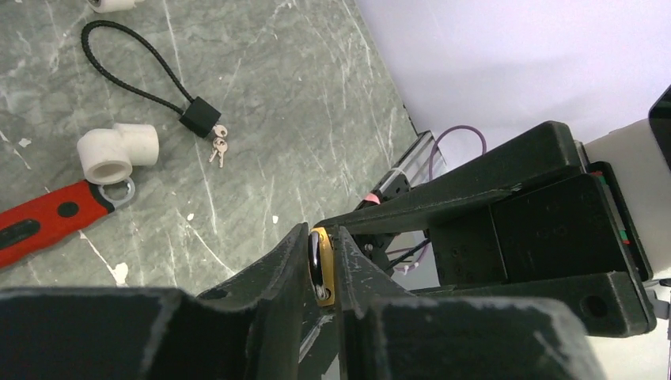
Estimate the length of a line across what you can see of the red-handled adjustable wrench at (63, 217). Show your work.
True size ~ 3.4 cm
Edge pixels: (52, 193), (70, 233)
Apparent size = sqrt((70 - 52)**2 + (233 - 193)**2) = 44 px
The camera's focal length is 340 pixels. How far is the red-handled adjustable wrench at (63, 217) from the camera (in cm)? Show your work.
Distance = focal length * true size / apparent size = 340 * 3.4 / 44 = 26.3 cm
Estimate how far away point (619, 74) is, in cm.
55.7
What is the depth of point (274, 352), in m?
0.068
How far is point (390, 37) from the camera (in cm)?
72.0
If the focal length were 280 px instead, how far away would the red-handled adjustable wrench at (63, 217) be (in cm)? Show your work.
Distance = focal length * true size / apparent size = 280 * 3.4 / 44 = 21.6 cm
